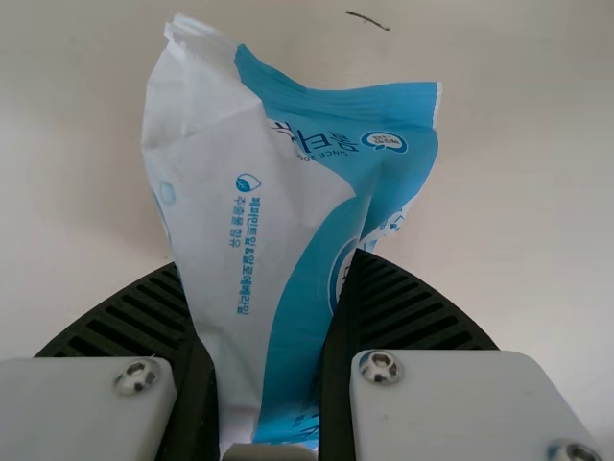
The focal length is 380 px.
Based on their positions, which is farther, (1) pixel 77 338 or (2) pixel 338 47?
(2) pixel 338 47

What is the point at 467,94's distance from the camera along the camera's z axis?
0.194 meters

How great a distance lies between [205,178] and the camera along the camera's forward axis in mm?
84

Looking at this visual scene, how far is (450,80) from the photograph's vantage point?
190 millimetres

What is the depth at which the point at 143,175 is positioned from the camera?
0.585ft

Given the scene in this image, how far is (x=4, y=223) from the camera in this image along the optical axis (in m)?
0.173

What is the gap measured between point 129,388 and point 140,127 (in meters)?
0.140

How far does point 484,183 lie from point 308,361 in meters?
0.166

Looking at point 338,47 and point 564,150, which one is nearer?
point 338,47

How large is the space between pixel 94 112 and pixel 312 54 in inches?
4.08

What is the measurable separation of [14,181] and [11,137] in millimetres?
19

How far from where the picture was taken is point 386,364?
0.222ft

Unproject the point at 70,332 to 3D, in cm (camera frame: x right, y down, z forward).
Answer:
(-5.2, 2.4, 8.1)

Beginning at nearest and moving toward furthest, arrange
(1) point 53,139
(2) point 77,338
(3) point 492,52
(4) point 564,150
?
(2) point 77,338 < (1) point 53,139 < (3) point 492,52 < (4) point 564,150

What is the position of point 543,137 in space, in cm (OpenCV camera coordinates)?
(13.2, -4.8, 20.7)

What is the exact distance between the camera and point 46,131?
0.167 meters

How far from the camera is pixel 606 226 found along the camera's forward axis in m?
0.229
